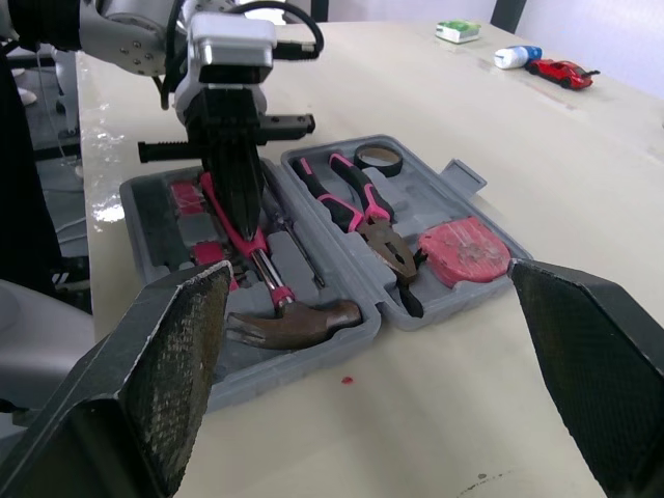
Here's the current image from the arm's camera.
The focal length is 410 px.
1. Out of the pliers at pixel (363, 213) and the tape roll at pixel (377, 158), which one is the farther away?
the tape roll
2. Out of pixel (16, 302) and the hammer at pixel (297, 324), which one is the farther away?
pixel (16, 302)
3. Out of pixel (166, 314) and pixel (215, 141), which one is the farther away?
pixel (215, 141)
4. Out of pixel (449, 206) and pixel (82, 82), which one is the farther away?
pixel (82, 82)
